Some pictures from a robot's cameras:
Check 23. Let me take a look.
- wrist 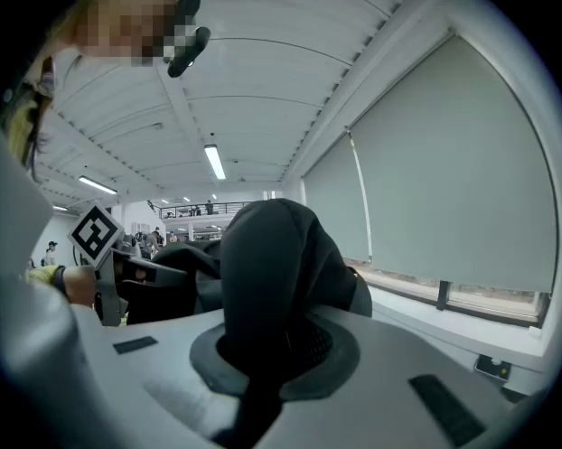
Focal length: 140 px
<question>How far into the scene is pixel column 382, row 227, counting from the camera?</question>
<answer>129 cm</answer>
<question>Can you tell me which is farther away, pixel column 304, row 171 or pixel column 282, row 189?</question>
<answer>Pixel column 282, row 189</answer>
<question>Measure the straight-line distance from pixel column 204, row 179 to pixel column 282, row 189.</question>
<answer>231 cm</answer>
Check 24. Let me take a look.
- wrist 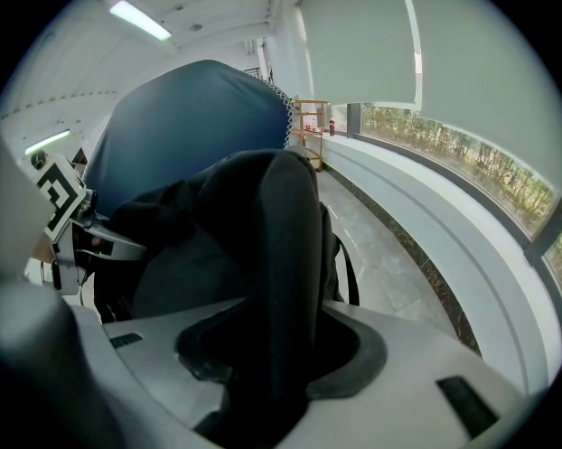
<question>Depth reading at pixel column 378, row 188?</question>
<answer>78 cm</answer>
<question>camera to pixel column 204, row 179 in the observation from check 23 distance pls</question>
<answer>340 cm</answer>
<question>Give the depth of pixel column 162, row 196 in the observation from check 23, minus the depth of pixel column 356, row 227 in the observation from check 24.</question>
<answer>257 cm</answer>
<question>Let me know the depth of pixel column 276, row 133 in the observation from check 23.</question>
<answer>213 cm</answer>
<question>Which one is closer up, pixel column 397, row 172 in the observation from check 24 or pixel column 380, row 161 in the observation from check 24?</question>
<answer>Pixel column 397, row 172 in the observation from check 24</answer>
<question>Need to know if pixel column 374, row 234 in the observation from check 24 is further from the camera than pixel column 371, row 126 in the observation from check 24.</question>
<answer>No</answer>
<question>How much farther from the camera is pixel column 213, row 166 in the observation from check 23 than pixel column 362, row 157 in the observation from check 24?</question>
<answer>149 cm</answer>
